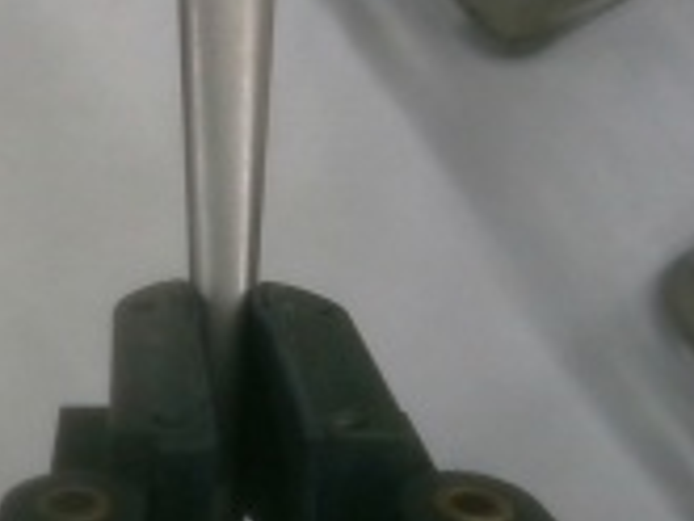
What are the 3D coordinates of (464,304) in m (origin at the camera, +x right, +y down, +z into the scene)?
(0.022, 0.009, 0.193)

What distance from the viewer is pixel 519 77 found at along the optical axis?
0.206 meters

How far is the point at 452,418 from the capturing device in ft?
0.614

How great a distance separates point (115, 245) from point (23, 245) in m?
0.019

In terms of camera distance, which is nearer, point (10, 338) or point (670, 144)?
point (10, 338)

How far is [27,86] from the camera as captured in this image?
0.595ft

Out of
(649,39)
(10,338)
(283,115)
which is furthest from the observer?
(649,39)

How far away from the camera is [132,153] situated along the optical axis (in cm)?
18.3

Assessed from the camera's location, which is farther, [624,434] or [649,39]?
[649,39]

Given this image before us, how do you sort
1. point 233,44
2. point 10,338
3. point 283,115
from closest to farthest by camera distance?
1. point 233,44
2. point 10,338
3. point 283,115

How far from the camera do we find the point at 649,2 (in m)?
0.217

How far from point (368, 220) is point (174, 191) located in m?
0.040

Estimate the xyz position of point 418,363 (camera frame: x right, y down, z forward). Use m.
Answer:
(0.013, 0.021, 0.188)

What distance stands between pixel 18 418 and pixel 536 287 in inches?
4.20

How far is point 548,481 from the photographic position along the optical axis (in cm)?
18.9

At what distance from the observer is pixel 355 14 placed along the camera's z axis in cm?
20.1

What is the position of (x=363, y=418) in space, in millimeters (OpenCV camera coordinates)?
(1, 12, 73)

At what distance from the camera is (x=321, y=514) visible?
0.071 m

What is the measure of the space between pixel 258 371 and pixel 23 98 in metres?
0.119

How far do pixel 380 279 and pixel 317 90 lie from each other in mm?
42

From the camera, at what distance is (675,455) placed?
196mm

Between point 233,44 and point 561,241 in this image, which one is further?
point 561,241

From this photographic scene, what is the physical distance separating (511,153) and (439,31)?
30mm
